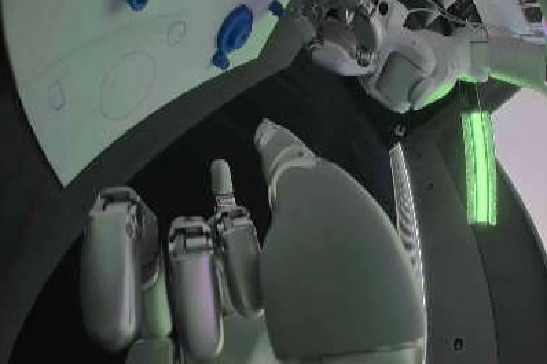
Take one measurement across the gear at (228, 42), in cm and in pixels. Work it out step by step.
Real span ≈ 7.8 cm
Opposite edges: (217, 66), (247, 7)
Span in pixels = √((247 - 217)² + (66 - 7)²) = 66 px
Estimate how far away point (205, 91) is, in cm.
30.2
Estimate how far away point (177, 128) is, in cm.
30.1
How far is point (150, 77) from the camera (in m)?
0.151
